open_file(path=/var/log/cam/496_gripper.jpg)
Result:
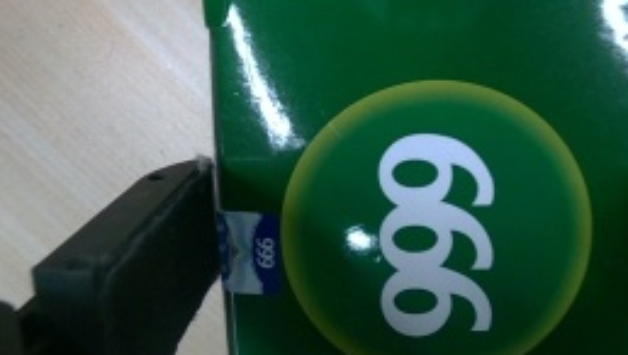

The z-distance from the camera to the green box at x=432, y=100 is 7.5 centimetres.
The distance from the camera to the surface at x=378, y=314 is 8.3 centimetres.
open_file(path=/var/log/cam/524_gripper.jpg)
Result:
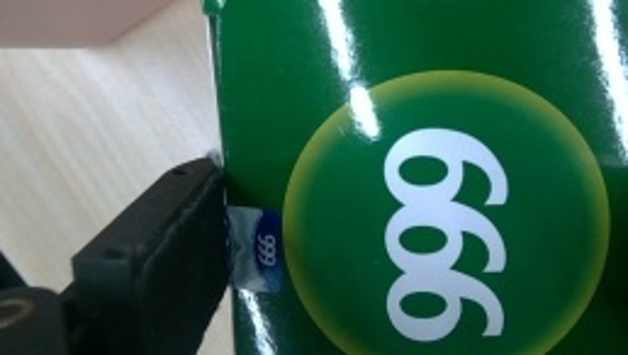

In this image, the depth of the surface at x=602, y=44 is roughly 7.6 centimetres.
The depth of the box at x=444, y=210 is 8.5 centimetres.
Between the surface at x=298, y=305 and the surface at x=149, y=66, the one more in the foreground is the surface at x=298, y=305.
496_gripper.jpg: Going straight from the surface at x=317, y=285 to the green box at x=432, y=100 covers 3.3 centimetres.
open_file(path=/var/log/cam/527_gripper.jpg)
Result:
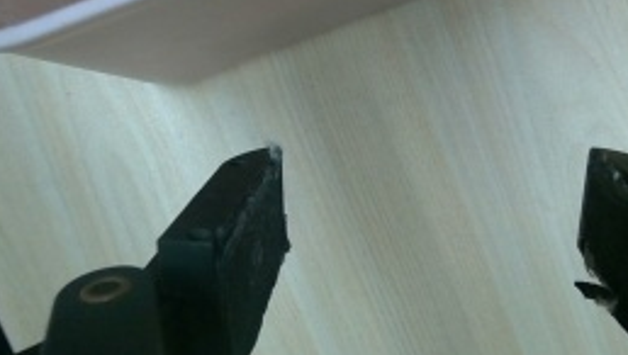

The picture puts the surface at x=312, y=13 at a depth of 16.9 centimetres.
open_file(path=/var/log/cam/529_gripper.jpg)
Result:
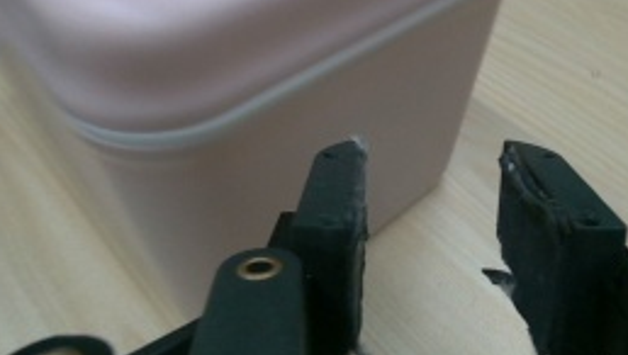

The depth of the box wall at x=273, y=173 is 15.6 centimetres.
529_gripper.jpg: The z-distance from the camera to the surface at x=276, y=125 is 14.0 centimetres.
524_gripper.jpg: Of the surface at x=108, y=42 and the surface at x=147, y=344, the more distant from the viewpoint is the surface at x=108, y=42.
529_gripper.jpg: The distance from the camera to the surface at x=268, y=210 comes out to 16.9 centimetres.
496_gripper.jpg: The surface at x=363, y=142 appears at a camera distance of 7.8 centimetres.
